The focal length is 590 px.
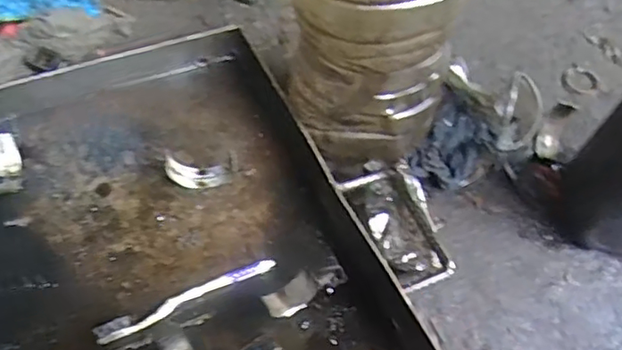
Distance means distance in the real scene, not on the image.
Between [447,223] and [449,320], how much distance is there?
0.11m

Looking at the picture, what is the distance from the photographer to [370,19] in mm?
492

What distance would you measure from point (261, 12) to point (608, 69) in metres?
0.46

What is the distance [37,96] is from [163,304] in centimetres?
29.6

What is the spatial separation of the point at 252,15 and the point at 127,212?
354mm

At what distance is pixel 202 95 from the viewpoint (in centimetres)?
71.9

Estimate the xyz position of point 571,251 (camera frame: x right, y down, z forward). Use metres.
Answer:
(0.272, 0.082, 0.652)

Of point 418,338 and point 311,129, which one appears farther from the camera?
point 311,129

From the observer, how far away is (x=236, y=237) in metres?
0.60

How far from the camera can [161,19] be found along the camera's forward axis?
784 mm

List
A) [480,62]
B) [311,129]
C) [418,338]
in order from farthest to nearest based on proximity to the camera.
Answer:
1. [480,62]
2. [311,129]
3. [418,338]

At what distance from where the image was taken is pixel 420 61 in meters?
0.56

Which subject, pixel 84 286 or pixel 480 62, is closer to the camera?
pixel 84 286

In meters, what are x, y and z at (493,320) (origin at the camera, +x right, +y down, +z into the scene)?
(0.175, 0.141, 0.587)

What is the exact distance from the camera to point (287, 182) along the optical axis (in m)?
0.66

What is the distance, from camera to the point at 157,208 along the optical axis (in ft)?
1.99

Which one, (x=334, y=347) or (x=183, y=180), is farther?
(x=183, y=180)

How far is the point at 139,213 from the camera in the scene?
600 mm

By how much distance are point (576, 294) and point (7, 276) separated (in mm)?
564

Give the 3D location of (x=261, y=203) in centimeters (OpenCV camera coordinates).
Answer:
(-5.4, 3.1, 63.5)

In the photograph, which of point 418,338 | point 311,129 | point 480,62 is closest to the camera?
point 418,338

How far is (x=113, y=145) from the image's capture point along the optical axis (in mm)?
649

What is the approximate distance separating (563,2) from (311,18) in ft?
1.64
